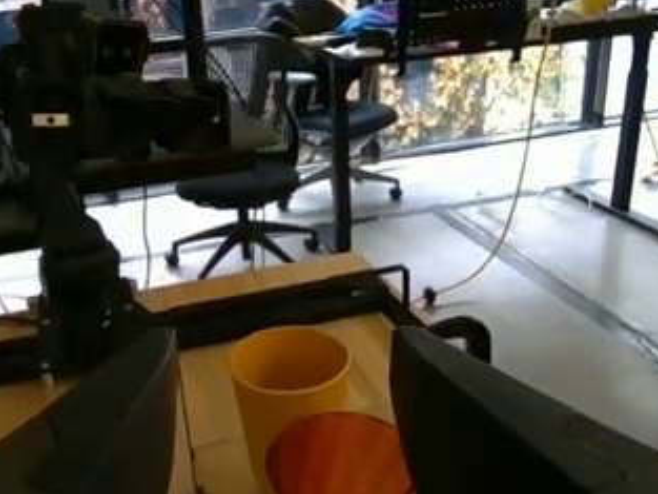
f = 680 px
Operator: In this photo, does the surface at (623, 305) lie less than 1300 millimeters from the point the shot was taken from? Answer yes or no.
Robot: no
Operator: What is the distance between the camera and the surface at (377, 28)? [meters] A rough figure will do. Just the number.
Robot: 2.75
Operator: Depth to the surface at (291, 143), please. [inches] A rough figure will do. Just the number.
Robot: 130
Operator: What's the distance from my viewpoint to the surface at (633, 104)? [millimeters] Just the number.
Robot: 3427
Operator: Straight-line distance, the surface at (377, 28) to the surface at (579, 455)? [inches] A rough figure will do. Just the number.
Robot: 111
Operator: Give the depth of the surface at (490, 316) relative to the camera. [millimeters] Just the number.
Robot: 2716
